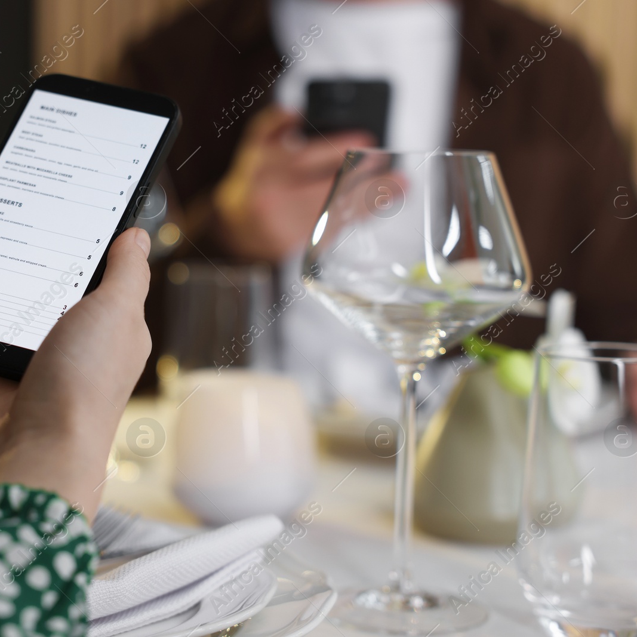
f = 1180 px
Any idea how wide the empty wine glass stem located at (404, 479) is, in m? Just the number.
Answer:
0.009
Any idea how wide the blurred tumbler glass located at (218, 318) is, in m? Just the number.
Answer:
0.087
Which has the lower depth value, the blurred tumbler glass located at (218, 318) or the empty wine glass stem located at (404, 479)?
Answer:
empty wine glass stem
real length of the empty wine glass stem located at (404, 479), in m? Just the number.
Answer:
0.109
